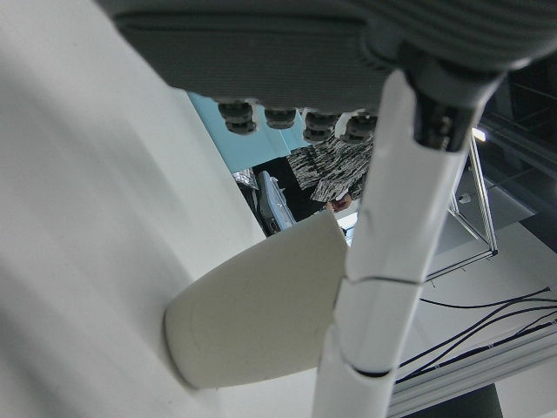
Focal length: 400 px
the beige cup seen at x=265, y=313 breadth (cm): 6.4
